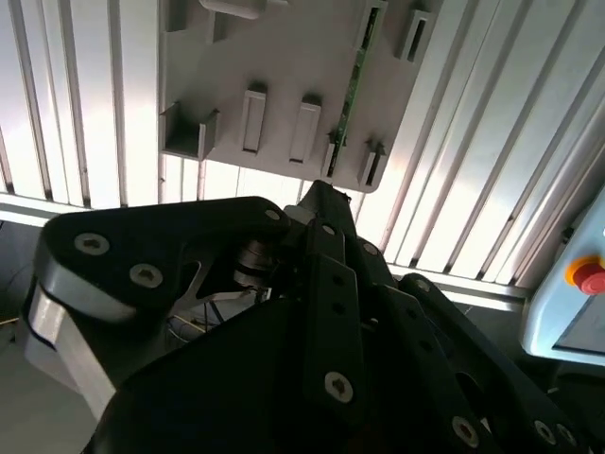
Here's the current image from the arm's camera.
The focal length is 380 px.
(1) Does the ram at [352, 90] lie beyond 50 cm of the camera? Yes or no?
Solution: No
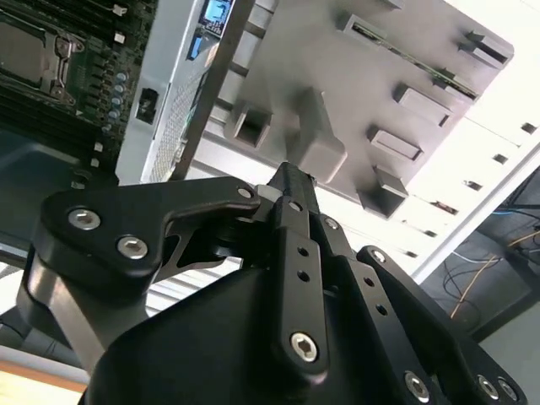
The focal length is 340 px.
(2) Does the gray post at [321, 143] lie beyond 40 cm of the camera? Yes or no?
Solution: No
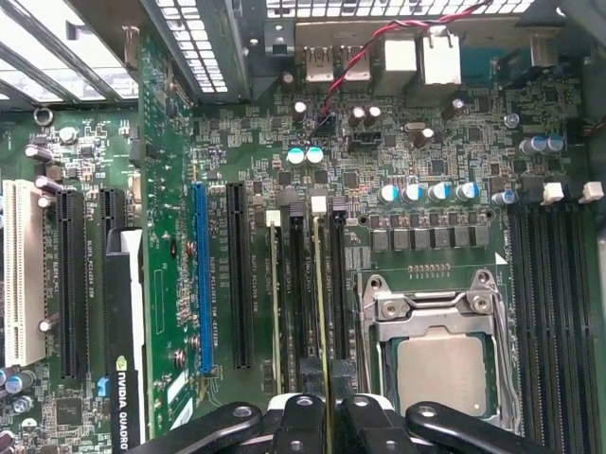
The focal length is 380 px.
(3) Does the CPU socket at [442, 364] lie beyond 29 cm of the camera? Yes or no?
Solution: No
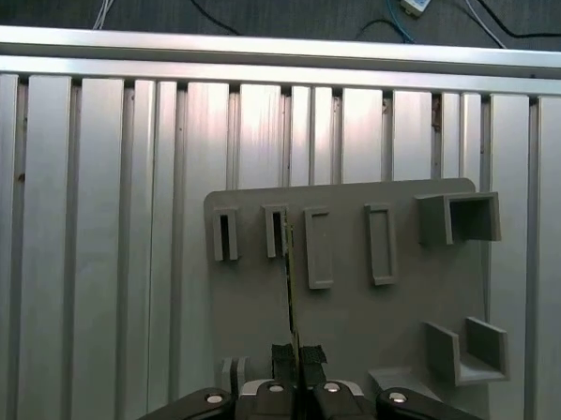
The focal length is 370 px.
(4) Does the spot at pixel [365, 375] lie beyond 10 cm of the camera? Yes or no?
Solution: Yes
